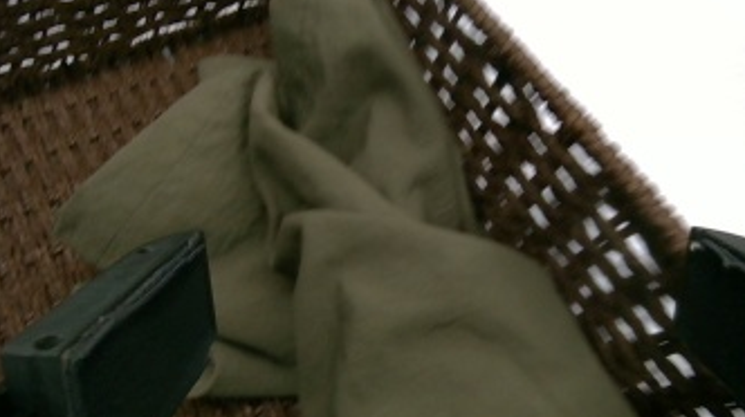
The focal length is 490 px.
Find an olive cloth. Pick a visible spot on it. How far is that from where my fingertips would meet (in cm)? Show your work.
Where the fingertips would meet: pixel (437, 245), depth ≈ 11.2 cm
Olive cloth: pixel (393, 321), depth ≈ 13.2 cm
Ahead = object depth - fingertip depth = 13.2 - 11.2 = 2.0 cm
Right of the fingertips ≈ -1.0 cm
Down from the fingertips ≈ 2.2 cm
Distance = √(ahead² + right² + down²) = √(2.0² + (-1.0)² + 2.2²) = 3.1 cm
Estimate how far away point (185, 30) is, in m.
0.28
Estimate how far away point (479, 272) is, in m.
0.13
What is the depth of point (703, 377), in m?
0.11
